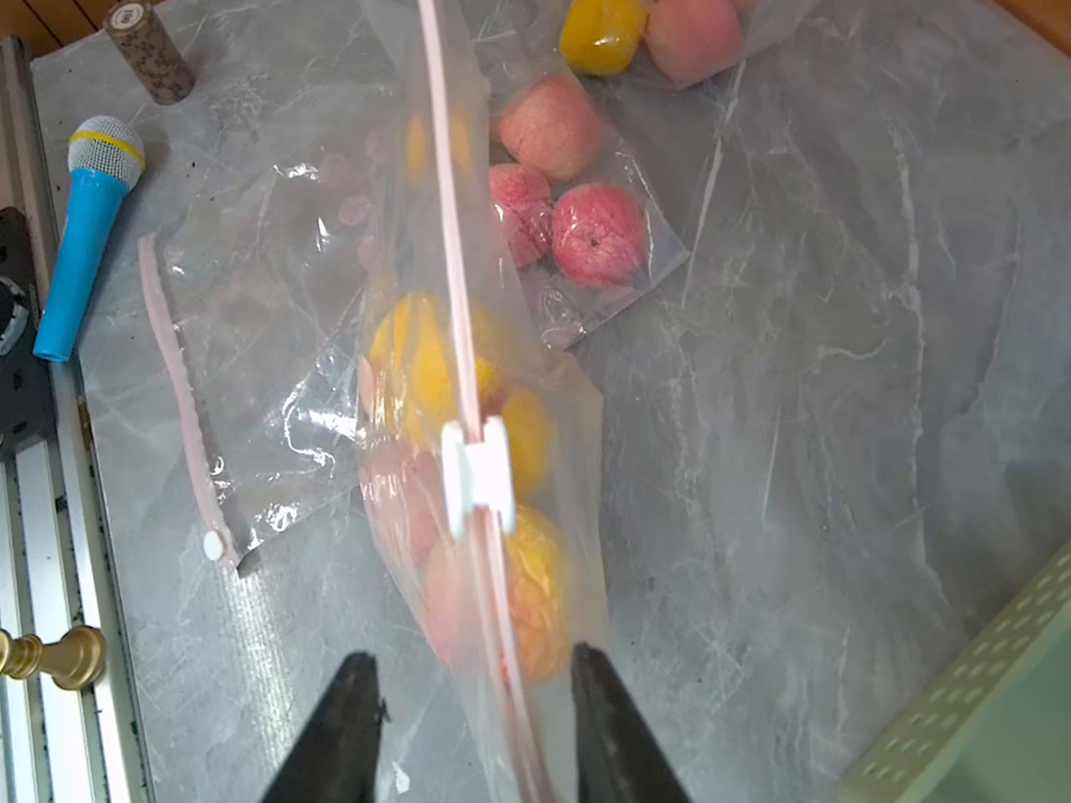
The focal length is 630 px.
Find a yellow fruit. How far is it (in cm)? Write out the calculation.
Location: (604, 24)
Endpoints: (569, 11), (641, 38)
Apparent size = √((641 - 569)² + (38 - 11)²) = 77 px
Real size ≈ 5.5 cm
Depth = focal length × real size / apparent size = 630 × 5.5 / 77 = 45.0 cm
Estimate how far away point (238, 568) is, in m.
0.371
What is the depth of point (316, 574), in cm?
36.4
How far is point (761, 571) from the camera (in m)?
0.333
